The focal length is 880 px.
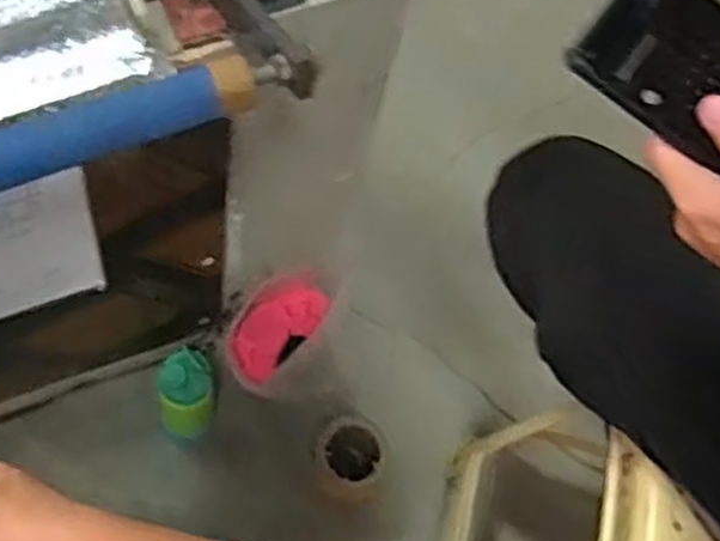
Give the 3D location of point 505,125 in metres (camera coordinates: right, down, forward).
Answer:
(0.226, -0.236, 1.444)

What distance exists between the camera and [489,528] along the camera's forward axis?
4.384ft

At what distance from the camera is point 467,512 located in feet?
4.01

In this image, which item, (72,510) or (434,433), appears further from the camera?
(434,433)

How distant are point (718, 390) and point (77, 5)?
0.57 m

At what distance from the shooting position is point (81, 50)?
2.165 feet

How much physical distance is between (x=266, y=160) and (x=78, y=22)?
30.1 cm

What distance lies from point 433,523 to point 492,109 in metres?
0.64

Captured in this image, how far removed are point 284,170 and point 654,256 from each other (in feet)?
1.30

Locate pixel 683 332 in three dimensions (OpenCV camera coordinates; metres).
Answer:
(0.242, 0.044, 0.725)

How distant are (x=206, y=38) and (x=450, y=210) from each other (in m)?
0.83

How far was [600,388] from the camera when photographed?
794mm

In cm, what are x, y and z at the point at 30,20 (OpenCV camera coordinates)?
(-26.3, -19.9, 66.1)

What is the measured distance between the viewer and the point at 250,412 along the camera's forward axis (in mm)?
1141

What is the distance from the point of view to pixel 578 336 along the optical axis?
0.81 metres

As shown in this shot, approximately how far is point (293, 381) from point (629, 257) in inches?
20.55

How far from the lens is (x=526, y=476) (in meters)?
1.35

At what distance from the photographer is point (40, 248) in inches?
31.86

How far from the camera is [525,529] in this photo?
52.85 inches
